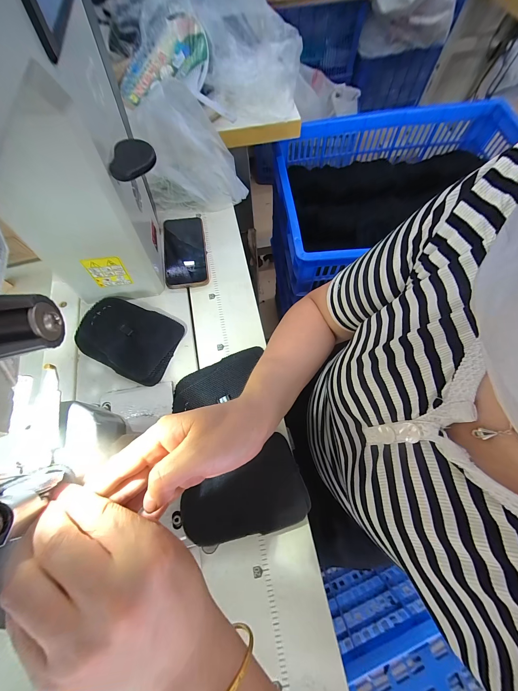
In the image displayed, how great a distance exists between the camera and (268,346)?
11.58 inches

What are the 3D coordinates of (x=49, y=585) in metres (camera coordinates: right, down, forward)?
(-0.103, 0.117, 0.120)

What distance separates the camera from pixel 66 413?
18.7cm

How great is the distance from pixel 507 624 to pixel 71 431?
0.301 m

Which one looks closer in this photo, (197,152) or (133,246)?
(133,246)

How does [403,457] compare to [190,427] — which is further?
[403,457]

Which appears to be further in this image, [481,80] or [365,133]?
[481,80]

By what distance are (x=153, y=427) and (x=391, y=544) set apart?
205 mm

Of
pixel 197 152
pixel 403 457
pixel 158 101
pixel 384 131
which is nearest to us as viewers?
pixel 403 457

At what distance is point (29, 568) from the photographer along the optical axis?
4.92 inches

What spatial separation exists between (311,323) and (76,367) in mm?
353

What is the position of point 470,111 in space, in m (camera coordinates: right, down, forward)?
(0.589, -0.653, 0.686)

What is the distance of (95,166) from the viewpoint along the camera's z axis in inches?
9.33

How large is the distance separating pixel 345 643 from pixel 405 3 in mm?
2363

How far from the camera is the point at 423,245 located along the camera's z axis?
0.639 feet

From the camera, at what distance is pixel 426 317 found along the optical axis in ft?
0.610

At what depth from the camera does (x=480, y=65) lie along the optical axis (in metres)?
1.180

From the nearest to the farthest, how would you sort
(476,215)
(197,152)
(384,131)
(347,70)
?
(476,215)
(197,152)
(384,131)
(347,70)

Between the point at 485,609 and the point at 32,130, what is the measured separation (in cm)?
47.0

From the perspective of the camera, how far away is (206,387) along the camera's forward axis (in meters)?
0.368

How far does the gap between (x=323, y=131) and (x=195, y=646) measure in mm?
991

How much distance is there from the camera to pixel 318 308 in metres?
0.336

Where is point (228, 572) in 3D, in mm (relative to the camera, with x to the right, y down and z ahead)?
(-37, 274, 296)
